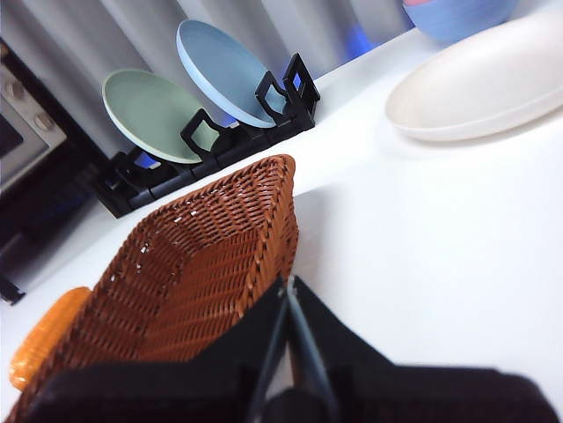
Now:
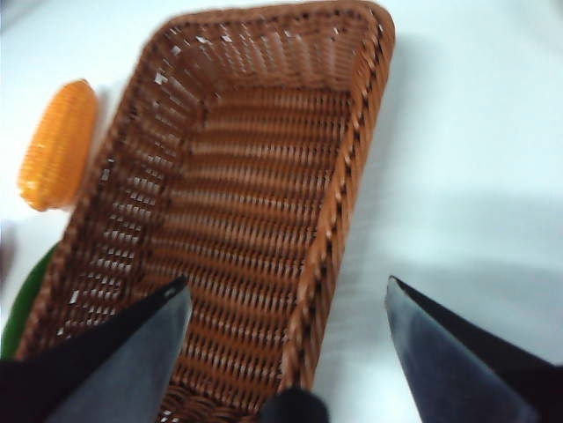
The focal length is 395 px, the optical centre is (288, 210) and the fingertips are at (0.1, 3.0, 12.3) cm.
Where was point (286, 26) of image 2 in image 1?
[231, 188]
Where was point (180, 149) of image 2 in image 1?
[158, 298]
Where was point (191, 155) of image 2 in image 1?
[166, 299]
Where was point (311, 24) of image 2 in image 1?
[246, 180]
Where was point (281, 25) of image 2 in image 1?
[227, 188]
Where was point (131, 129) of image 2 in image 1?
[116, 281]
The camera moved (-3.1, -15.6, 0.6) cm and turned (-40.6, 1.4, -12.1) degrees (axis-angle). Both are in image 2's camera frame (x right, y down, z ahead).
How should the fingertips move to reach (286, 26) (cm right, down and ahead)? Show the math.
In image 1: (231, 188)
Lens distortion: small
Without the rotation = (231, 188) rotated by (40.6, -1.4, 12.1) degrees = (243, -188)
Parallax in y = -188 − 26 = -214 px
Pixels from centre = -188 − 210 = -398 px
Depth = (focal length × move down − pixels from centre × move ahead) / parallax = (395 × (-15.6) − (-398) × 0.6) / (-214) = (-6162 − (-238.8)) / (-214) = -5923.2 / (-214) = 27.7 cm
Right of the camera = (x − centre x) × depth / focal length = (286 − 288) × 27.7 / 395 = -0.1 cm
Down from the camera = (y − centre y) × depth / focal length = (26 − 210) × 27.7 / 395 = -12.9 cm
Offset = (right, down, depth) − fingertips = (-0.1, -12.9, 27.7) − (0.1, 3.0, 12.3) = (-0.2, -15.9, 15.4) cm
Between the fingers? no
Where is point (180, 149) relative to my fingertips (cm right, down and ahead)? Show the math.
In image 1: (158, 298)
Lens distortion: small
Without the rotation = (158, 298) rotated by (40.6, -1.4, 12.1) degrees = (144, -36)
Parallax in y = -36 − 149 = -185 px
Pixels from centre = -36 − 210 = -246 px
Depth = (focal length × move down − pixels from centre × move ahead) / parallax = (395 × (-15.6) − (-246) × 0.6) / (-185) = (-6162 − (-147.6)) / (-185) = -6014.4 / (-185) = 32.5 cm
Right of the camera = (x − centre x) × depth / focal length = (180 − 288) × 32.5 / 395 = -8.9 cm
Down from the camera = (y − centre y) × depth / focal length = (149 − 210) × 32.5 / 395 = -5.0 cm
Offset = (right, down, depth) − fingertips = (-8.9, -5.0, 32.5) − (0.1, 3.0, 12.3) = (-9.0, -8.0, 20.2) cm
Between the fingers? no
